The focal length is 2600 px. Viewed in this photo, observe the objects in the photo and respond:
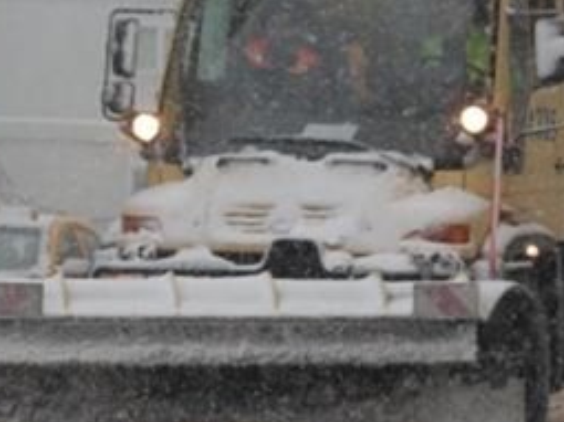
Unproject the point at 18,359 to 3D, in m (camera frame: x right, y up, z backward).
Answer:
(-1.06, -0.60, -10.42)

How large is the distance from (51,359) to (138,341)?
1.16 ft

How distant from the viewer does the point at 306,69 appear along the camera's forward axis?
12.3 metres

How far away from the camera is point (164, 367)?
10.7 m

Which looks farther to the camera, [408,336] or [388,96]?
[388,96]

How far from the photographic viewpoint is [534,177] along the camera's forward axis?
12.7 m

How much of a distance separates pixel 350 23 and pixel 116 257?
179 cm

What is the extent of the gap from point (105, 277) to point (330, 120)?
4.89 ft

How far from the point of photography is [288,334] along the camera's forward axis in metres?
10.4

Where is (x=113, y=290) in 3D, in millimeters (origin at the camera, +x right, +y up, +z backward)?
(-685, -325, -10582)

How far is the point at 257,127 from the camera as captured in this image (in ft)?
39.9

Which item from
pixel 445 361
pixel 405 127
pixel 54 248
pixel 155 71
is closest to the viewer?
pixel 445 361

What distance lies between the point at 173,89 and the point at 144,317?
2.32 metres

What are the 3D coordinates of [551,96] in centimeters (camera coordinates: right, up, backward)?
(132, 56, -1275)

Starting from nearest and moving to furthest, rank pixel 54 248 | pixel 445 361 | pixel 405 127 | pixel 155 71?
pixel 445 361
pixel 405 127
pixel 155 71
pixel 54 248

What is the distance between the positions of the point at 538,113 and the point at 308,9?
1.22m

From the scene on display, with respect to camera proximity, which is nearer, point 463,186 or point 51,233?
point 463,186

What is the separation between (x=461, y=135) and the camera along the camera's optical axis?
1201 cm

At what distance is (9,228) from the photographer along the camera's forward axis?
1998cm

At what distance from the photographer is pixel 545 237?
1255cm

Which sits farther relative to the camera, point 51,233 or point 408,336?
point 51,233

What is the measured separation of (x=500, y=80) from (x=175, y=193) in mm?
1672

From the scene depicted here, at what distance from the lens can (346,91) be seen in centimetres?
1221
